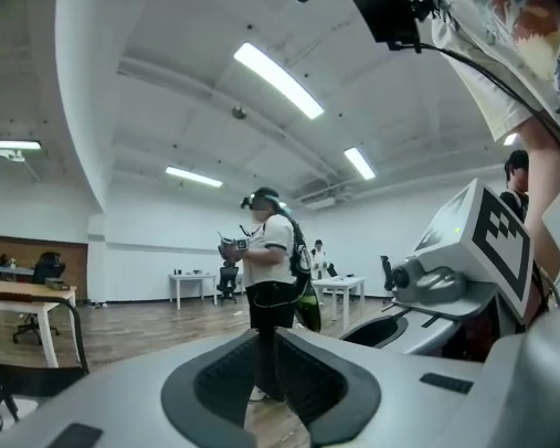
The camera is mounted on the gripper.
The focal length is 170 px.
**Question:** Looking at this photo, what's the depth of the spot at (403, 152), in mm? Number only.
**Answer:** 3456

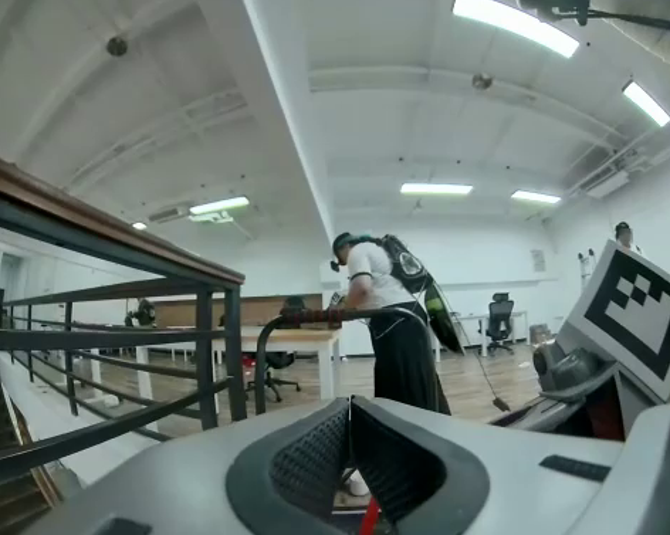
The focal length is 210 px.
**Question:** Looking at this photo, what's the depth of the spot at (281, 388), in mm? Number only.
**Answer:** 2226

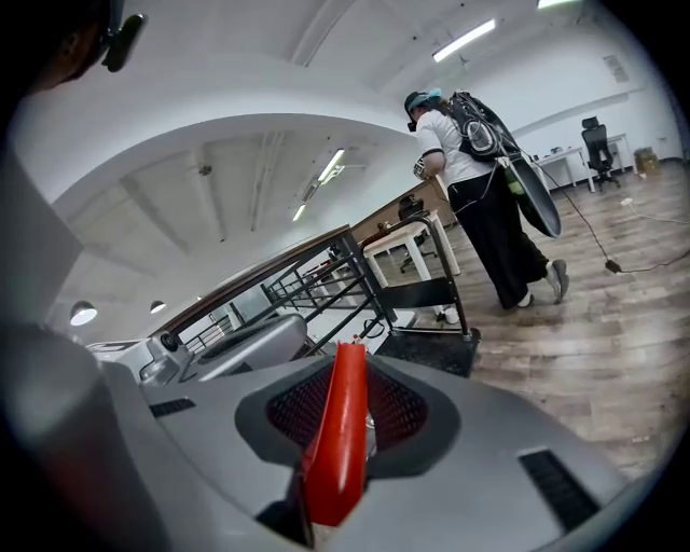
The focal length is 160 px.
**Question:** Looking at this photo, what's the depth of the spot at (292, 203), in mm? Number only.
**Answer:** 5307

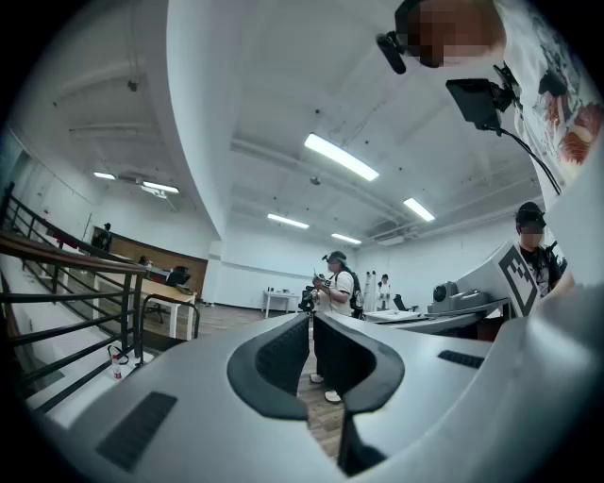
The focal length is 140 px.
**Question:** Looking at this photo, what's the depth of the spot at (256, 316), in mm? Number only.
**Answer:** 3575

